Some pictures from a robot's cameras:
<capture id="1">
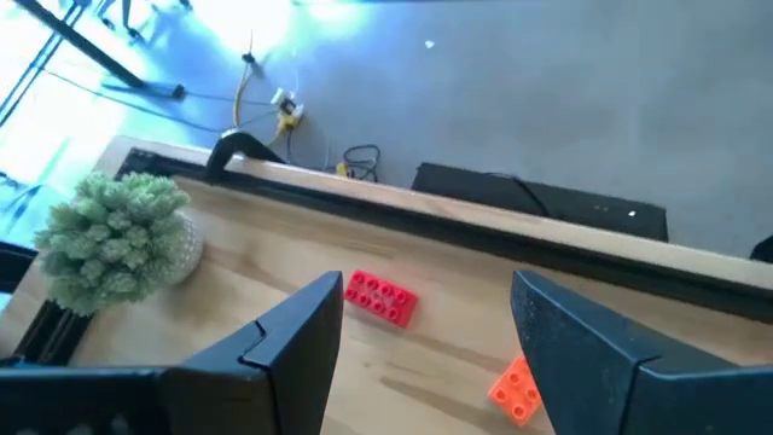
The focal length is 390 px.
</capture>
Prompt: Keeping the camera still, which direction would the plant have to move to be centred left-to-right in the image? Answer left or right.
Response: right

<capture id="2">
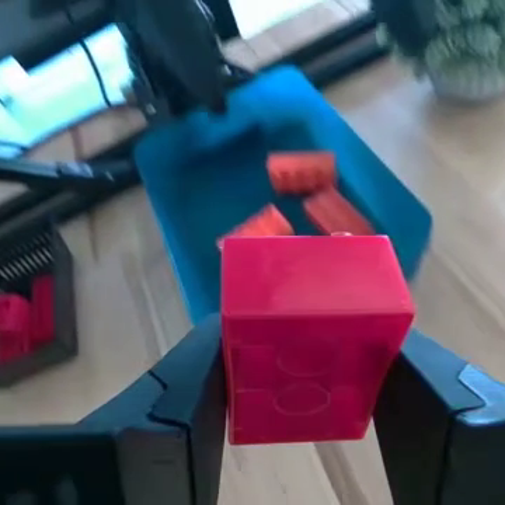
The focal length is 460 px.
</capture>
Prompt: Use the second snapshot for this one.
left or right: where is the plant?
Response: right

